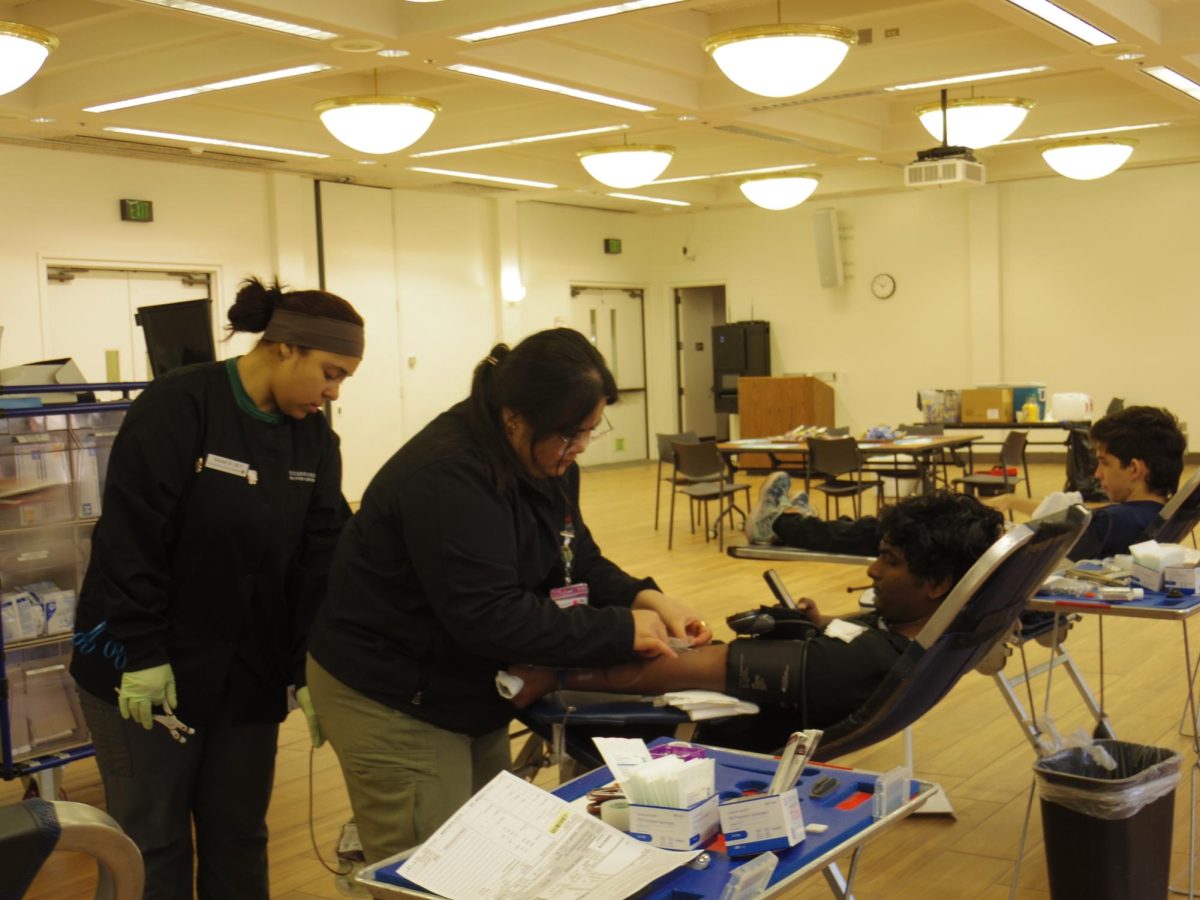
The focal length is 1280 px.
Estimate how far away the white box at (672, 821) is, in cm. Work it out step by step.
Endpoints: (627, 831), (719, 821)
Physical span ~ 12.8 cm
Span in the image = sqrt((719 - 627)**2 + (831 - 821)**2) = 93 px
Distance from the camera = focal length * physical span / span in the image = 1280 * 12.8 / 93 = 176.2 cm
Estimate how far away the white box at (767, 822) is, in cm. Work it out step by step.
Endpoints: (720, 830), (803, 817)
Physical span ~ 11.5 cm
Span in the image = sqrt((803 - 720)**2 + (830 - 817)**2) = 84 px
Distance from the camera = focal length * physical span / span in the image = 1280 * 11.5 / 84 = 175.2 cm
